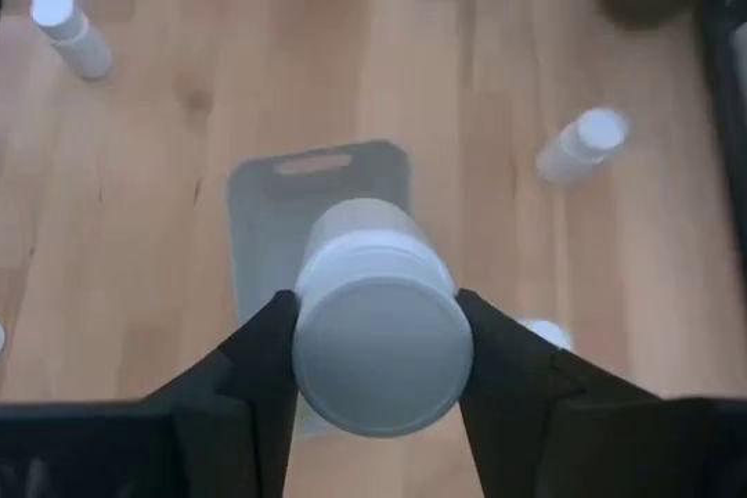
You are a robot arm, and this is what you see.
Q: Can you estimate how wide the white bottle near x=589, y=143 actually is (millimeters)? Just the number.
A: 40
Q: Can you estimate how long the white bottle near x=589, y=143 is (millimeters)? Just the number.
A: 79
